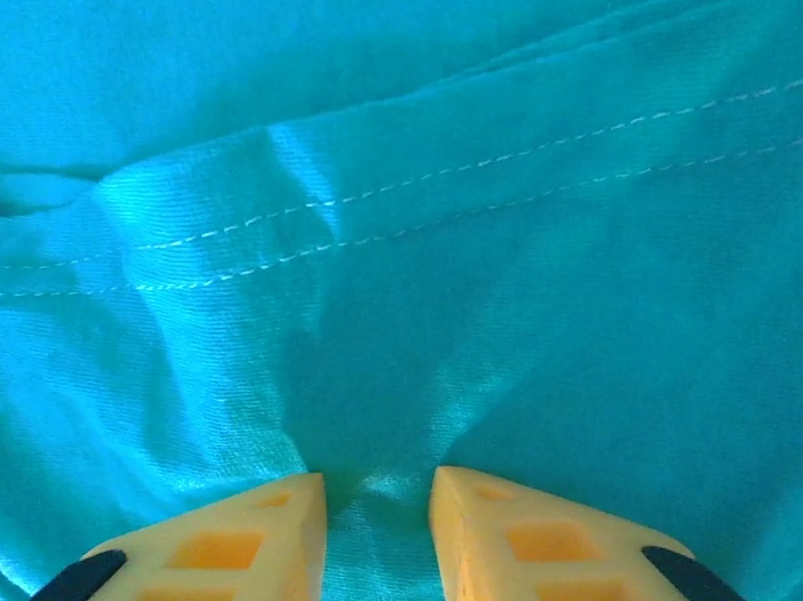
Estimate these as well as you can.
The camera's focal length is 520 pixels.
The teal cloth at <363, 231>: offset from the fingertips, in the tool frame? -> left by 0.3 cm, up by 4.6 cm and forward by 1.0 cm
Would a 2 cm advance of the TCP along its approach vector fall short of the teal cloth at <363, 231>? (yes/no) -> no
